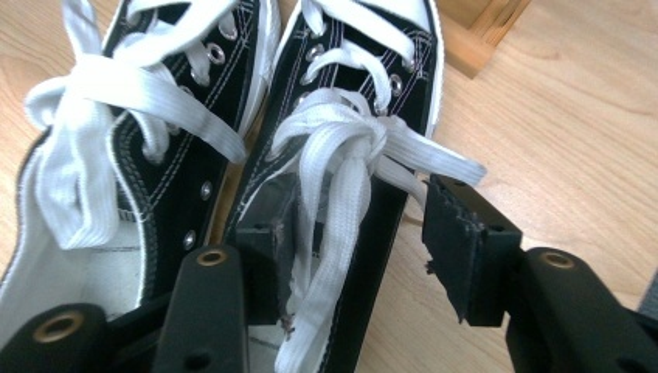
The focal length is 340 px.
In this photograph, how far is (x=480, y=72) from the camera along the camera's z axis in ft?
0.694

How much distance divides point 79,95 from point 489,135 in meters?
0.198

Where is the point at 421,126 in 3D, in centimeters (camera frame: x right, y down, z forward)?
(4.5, -2.9, 16.4)

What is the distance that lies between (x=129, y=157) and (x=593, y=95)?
0.257m

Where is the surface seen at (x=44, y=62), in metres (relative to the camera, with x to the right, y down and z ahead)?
(-0.172, -0.075, 0.203)

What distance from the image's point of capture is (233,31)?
16.3cm

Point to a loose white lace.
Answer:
(334, 210)

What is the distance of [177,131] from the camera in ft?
0.402

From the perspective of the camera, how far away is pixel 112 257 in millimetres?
166

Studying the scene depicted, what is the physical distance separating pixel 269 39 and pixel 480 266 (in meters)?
0.156

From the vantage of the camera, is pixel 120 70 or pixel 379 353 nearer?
pixel 120 70

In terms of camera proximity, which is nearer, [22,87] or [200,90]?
[200,90]

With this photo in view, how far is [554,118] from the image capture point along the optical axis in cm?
20.5

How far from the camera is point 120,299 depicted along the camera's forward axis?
6.40 inches

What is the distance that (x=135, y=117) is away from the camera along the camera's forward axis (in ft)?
0.352

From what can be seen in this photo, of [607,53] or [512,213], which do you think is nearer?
[512,213]

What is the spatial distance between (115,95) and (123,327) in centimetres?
6.5

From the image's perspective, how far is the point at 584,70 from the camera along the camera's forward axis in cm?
21.5
